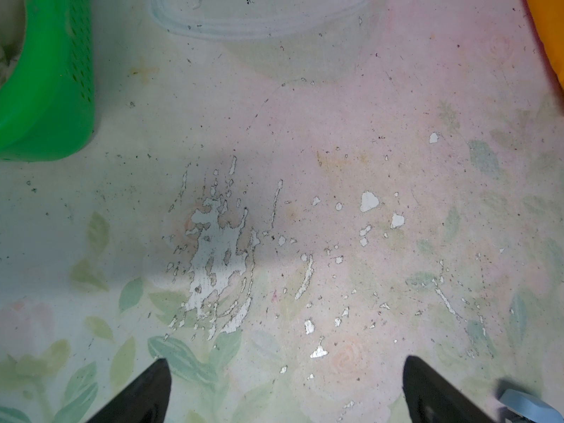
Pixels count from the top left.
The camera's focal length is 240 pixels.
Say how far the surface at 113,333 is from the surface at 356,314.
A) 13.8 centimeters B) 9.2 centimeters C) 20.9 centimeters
C)
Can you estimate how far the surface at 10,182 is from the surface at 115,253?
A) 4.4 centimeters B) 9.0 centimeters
B)
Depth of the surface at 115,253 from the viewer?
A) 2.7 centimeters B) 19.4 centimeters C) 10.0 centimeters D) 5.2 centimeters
B)
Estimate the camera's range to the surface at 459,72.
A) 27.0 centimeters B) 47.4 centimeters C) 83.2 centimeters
A)
